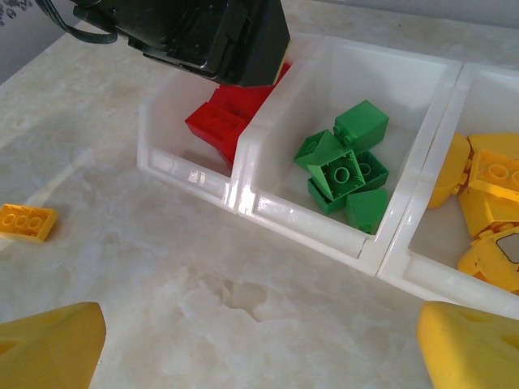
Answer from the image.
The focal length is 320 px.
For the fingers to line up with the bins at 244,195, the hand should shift 0.012 meters to the left.
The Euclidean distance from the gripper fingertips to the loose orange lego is 0.326 meters.
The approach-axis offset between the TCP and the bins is 0.168 meters.
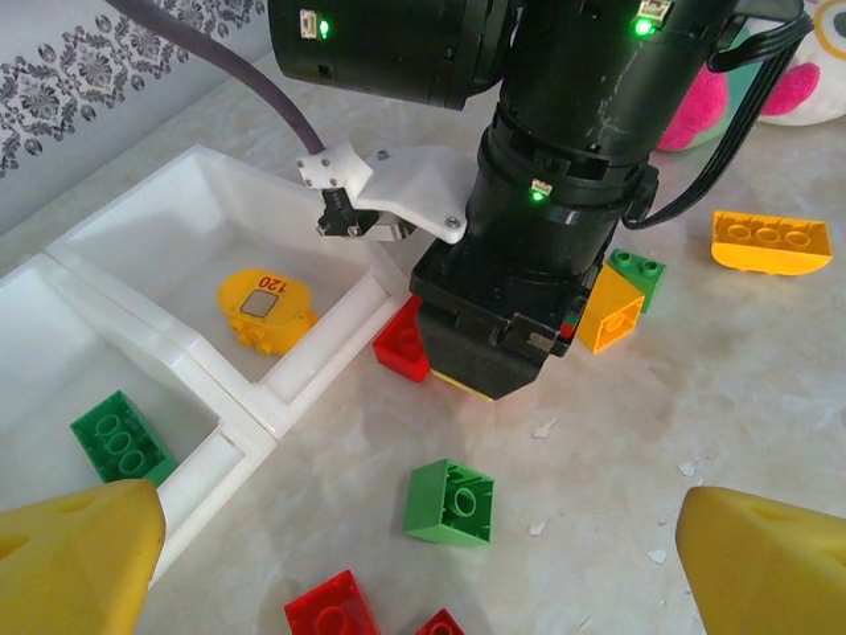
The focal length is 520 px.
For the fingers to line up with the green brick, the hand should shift 0.163 meters to the left.
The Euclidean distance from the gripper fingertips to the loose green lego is 0.157 meters.
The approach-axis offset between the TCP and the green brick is 0.158 meters.
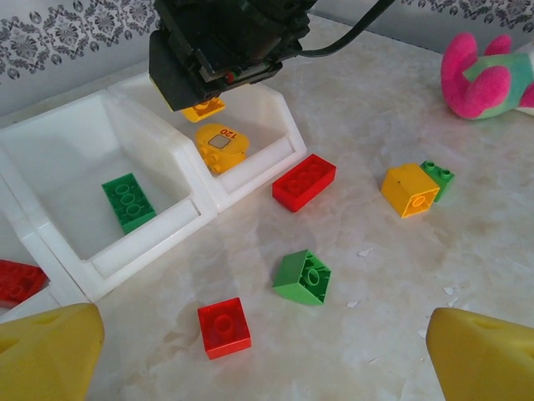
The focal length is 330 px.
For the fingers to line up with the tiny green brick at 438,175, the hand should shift 0.169 meters to the right.
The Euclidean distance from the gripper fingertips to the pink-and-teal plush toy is 0.407 meters.
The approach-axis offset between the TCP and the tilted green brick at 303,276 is 0.137 meters.
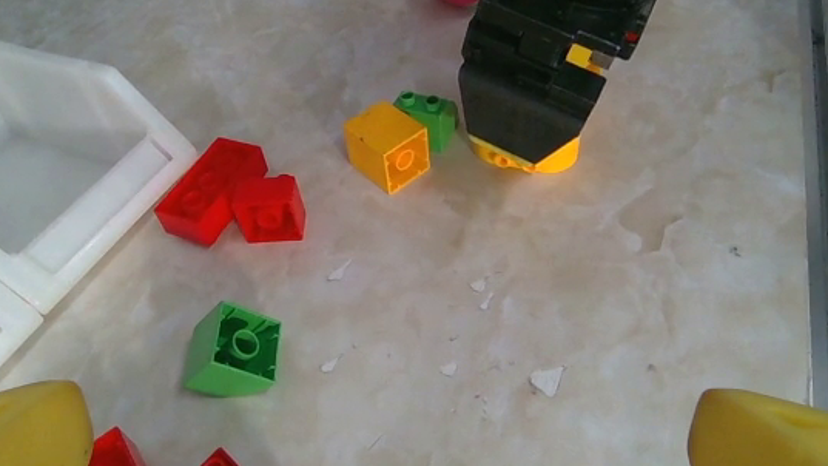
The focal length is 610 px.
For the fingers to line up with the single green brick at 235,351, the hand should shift 0.067 meters to the left.
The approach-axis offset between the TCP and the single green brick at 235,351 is 0.140 meters.
